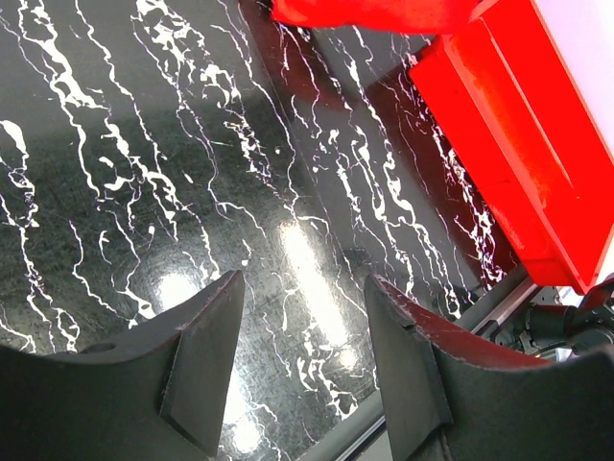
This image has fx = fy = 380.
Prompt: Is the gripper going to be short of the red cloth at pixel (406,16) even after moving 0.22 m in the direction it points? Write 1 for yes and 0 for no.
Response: 1

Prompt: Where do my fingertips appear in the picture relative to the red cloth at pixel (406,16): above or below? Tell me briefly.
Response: The fingertips appear below the red cloth at pixel (406,16) in the picture.

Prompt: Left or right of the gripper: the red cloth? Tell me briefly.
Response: Right for the red cloth.

